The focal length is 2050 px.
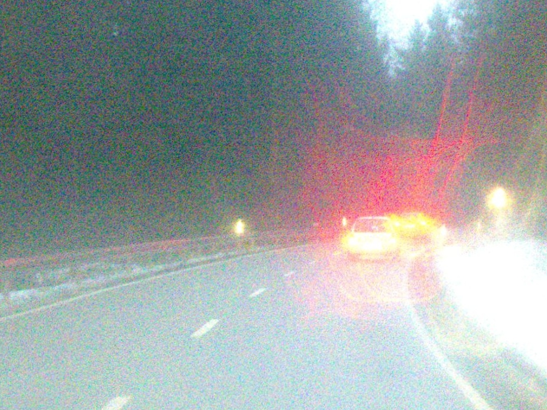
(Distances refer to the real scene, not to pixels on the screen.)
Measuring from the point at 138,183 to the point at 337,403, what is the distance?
62162 millimetres

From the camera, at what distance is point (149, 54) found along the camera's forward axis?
3145 inches

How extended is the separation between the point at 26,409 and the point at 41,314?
1590cm

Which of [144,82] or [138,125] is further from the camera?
[138,125]

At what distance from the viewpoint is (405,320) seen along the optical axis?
26023 millimetres

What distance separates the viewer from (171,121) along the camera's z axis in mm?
78781

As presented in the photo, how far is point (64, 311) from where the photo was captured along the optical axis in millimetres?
32185

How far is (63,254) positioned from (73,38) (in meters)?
6.17

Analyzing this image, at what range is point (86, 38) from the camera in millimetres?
58535

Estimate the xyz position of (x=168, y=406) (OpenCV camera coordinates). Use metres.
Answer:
(-0.86, 1.64, 16.81)

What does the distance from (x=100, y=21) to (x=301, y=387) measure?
41.0 m

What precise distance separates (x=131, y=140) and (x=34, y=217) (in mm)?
18026

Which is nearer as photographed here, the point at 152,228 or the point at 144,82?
the point at 144,82

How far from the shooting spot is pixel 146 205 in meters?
78.7

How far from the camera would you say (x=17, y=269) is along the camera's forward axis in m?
51.8

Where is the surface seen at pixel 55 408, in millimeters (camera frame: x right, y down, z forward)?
(-1787, 1657, 16729)

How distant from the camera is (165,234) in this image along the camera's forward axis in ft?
258

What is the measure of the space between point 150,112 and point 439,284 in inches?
2131

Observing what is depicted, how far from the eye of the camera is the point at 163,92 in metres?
79.7

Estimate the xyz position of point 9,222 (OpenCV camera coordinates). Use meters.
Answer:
(-6.87, 0.45, 53.20)
